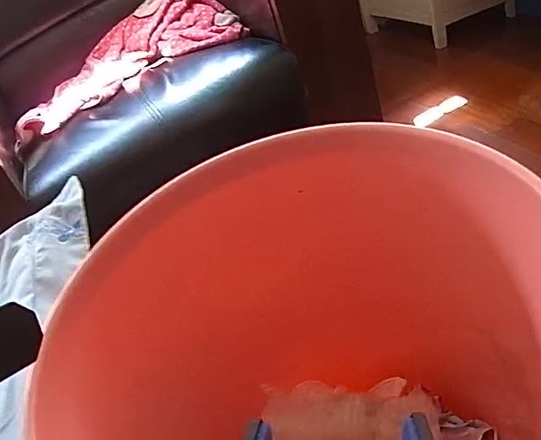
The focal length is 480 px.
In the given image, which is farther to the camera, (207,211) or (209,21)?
(209,21)

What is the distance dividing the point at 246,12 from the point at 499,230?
2.947 feet

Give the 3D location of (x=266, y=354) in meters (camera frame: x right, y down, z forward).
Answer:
(-0.003, 0.079, 0.281)

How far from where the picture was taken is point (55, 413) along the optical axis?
0.174 m

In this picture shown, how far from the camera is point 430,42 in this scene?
5.170 feet

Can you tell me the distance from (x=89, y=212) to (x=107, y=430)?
0.671m

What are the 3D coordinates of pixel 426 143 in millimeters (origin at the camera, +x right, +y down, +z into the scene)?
(71, -37, 214)

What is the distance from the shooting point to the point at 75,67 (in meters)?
1.102

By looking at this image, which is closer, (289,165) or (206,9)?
(289,165)

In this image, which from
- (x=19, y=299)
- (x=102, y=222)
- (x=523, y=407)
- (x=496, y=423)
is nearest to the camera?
(x=523, y=407)

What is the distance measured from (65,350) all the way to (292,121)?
2.583ft

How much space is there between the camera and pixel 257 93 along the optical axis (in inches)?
34.18

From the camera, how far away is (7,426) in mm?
214

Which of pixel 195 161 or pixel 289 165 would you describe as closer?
pixel 289 165

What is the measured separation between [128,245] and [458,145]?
16.2 centimetres

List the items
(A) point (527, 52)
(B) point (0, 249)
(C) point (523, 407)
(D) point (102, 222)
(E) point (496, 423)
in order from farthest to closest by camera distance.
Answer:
(A) point (527, 52) → (D) point (102, 222) → (B) point (0, 249) → (E) point (496, 423) → (C) point (523, 407)

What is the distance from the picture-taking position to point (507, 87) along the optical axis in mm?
1222

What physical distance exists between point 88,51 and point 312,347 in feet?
3.552

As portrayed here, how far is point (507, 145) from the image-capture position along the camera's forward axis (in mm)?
1016

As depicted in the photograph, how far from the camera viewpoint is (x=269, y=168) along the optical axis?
247 mm

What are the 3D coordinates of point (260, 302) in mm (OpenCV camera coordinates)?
(-6, 46, 271)

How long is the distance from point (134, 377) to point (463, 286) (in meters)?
0.174

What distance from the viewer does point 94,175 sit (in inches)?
31.18
